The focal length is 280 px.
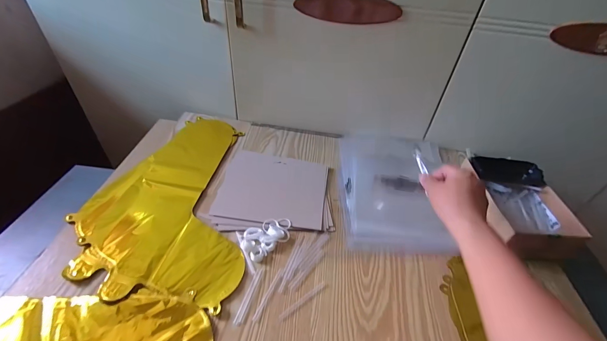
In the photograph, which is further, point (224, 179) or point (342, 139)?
point (342, 139)

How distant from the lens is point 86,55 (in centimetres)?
74.7

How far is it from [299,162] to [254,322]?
326 mm

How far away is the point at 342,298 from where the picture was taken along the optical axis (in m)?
0.398

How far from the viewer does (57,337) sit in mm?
335

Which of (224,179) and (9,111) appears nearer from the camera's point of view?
(224,179)

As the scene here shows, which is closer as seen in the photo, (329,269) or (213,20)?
(329,269)

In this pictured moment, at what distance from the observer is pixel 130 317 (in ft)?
1.167

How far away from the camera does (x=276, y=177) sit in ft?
1.860

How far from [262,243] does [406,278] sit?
0.747 ft

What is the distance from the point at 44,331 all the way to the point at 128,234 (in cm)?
14.3

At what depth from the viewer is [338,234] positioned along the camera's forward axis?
1.565 ft

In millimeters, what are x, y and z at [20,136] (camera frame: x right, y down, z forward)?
(-833, -101, 830)

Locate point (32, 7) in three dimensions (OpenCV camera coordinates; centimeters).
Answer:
(-63.6, -38.4, 66.2)

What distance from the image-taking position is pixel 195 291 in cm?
38.8

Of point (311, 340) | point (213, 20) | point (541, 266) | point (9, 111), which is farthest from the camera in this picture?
point (9, 111)

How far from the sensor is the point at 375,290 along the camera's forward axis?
0.410 metres

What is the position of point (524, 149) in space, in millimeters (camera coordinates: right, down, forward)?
(545, -51, 695)

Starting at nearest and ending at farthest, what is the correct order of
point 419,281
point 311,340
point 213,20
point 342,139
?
1. point 311,340
2. point 419,281
3. point 213,20
4. point 342,139

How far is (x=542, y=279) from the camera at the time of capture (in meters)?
0.441

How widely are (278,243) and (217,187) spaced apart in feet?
0.570

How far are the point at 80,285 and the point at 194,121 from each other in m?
0.408

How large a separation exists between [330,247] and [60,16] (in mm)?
830
